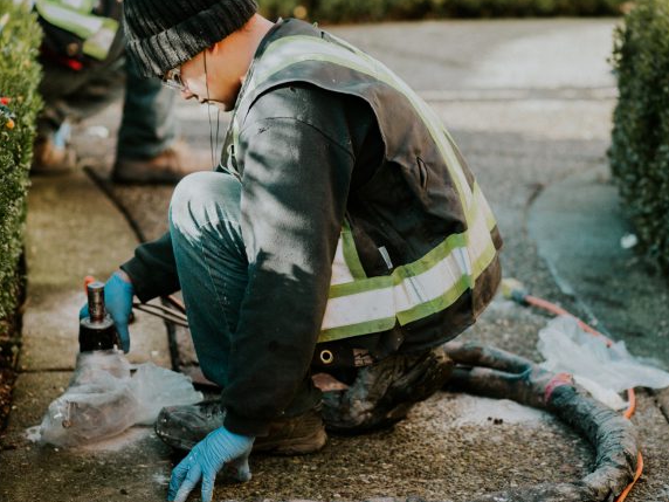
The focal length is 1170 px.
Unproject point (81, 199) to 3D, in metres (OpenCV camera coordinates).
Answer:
(-1.22, -0.25, 5.62)

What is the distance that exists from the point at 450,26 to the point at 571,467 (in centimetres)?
779

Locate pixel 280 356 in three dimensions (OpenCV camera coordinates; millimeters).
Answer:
(-135, 262, 2914)

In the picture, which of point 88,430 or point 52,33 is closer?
point 88,430

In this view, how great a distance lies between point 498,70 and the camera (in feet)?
28.9

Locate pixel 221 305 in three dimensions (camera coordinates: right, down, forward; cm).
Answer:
(-31, 15, 325)

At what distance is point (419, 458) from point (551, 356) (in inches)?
34.1

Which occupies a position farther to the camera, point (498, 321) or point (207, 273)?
point (498, 321)

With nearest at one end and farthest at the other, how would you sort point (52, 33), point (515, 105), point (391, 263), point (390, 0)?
point (391, 263)
point (52, 33)
point (515, 105)
point (390, 0)

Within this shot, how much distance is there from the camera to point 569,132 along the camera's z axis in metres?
7.26

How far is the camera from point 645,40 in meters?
5.28

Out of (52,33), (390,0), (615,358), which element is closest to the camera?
(615,358)

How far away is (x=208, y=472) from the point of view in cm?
309

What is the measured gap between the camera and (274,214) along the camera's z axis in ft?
9.54

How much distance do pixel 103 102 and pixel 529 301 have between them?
7.87ft

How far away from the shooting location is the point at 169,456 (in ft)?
11.4

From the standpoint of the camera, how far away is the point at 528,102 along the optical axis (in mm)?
7909

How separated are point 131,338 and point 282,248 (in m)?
1.57

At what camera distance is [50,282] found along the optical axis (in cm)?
471

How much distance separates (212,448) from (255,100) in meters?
0.92

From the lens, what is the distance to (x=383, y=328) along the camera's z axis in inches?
128

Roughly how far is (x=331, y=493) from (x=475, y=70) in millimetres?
5976
